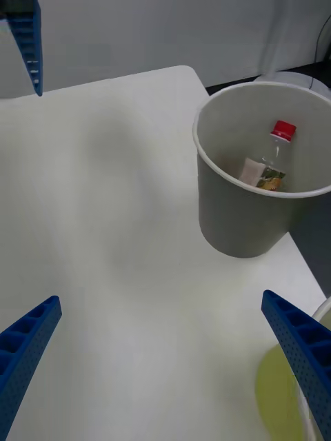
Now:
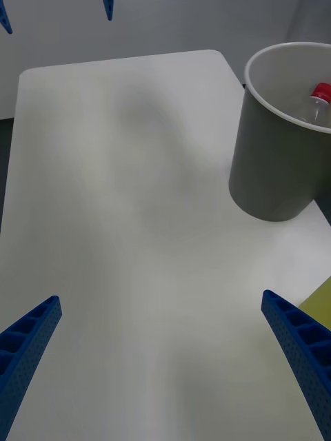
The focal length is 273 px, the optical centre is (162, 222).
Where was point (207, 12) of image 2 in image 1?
[185, 18]
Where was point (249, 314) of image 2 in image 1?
[220, 362]
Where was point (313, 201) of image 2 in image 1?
[287, 233]
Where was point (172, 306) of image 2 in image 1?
[143, 358]
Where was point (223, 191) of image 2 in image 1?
[195, 227]
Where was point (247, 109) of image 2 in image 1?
[199, 163]
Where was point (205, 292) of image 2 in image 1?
[176, 341]
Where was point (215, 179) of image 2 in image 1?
[186, 215]
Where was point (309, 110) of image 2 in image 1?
[272, 146]
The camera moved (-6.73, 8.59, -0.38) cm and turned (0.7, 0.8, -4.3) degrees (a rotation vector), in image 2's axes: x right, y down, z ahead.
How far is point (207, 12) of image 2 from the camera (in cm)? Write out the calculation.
Match in image 1: (185, 18)
Lens distortion: too large to triangulate
Estimated depth ≈ 155.9 cm
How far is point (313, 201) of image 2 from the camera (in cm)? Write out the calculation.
Match in image 1: (287, 233)
Lens distortion: small
Without the rotation = (287, 233) rotated by (-0.7, -0.8, 4.3) degrees = (281, 245)
Parallax in y = 245 − 201 = 44 px
Pixels from centre = 245 − 222 = 23 px
Depth = (focal length × move down − pixels from centre × move ahead) ÷ parallax = (273 × 8.59 − 23 × (-0.38)) ÷ 44 = (2345.07 − (-8.74)) ÷ 44 = 2353.81 ÷ 44 = 53.5 cm
